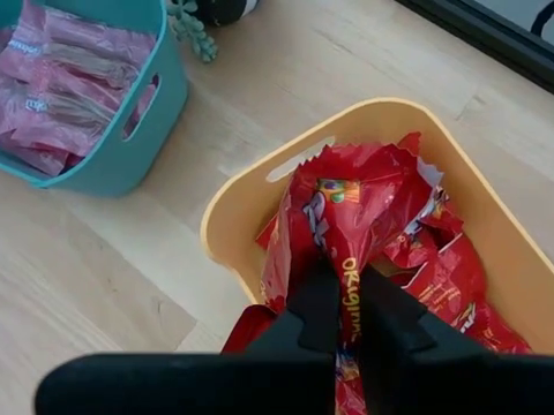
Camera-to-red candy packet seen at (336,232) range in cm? Maybe 9.0 centimeters.
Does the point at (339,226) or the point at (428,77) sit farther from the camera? The more distant is the point at (428,77).
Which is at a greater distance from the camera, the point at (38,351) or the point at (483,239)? Farther: the point at (38,351)
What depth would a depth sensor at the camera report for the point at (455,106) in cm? The point at (455,106) sits about 28.3 centimeters away.
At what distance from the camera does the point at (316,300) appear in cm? It's about 7.7 centimeters away.
